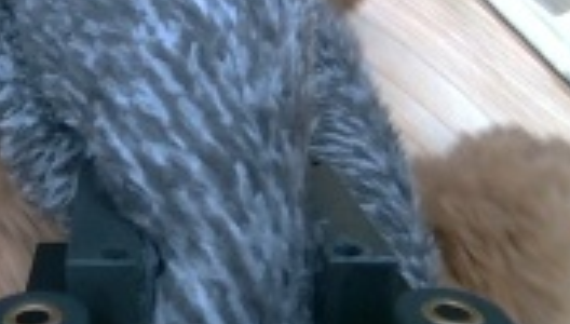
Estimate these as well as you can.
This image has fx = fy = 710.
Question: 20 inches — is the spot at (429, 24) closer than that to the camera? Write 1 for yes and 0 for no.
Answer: 1

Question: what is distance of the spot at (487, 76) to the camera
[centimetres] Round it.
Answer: 27 centimetres

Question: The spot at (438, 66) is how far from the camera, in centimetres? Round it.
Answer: 27 centimetres

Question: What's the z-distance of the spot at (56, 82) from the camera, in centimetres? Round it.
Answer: 9 centimetres

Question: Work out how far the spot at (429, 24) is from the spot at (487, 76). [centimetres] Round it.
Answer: 3 centimetres

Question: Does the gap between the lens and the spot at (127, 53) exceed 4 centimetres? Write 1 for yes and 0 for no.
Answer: 1

